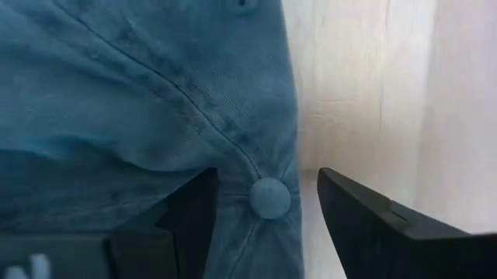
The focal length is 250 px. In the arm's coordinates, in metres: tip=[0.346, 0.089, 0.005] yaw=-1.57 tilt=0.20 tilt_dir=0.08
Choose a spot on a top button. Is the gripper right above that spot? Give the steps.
Top button: at (269, 194)
Where the gripper would land: (274, 183)
Gap right in the picture ≈ -0.002 m
Gap up in the picture ≈ -0.002 m
Picture right, in the arm's axes = (cos(yaw), sin(yaw)) = (cos(-1.57), sin(-1.57)) = (0.001, -1.000)
Picture up, in the arm's axes = (-sin(yaw), cos(yaw)) = (1.000, 0.001)
Move = gap right × picture right + gap up × picture up = -0.002 × (0.001, -1.000) + (-0.002) × (1.000, 0.001) = (-0.002, 0.002) m
Target = tip + move = (0.346, 0.089) + (-0.002, 0.002) = (0.344, 0.091) m
Length of the move = √((-0.002)² + 0.002²) = 0.003 m
Lined up (within 0.02 m)? 0.003 < 0.02, so yes
